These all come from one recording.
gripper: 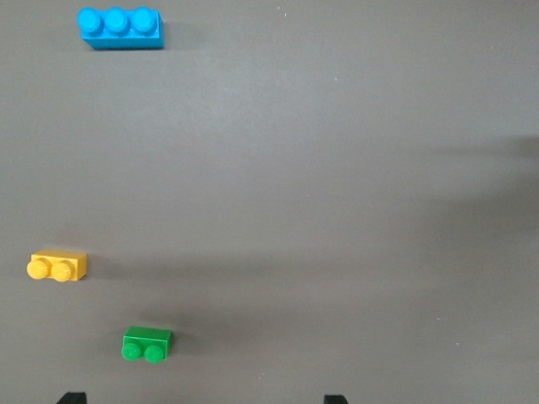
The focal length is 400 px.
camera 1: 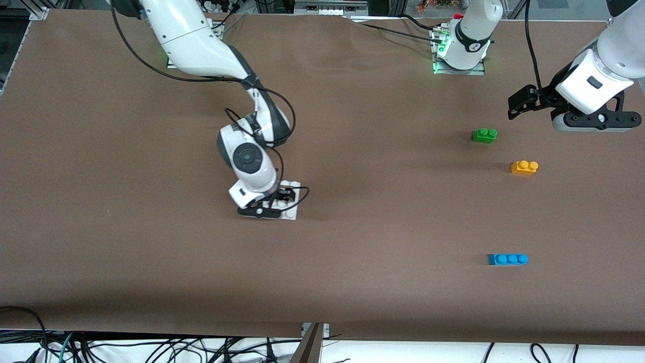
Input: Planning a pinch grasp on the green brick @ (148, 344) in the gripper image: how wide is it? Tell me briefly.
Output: I'd say 0.069 m.
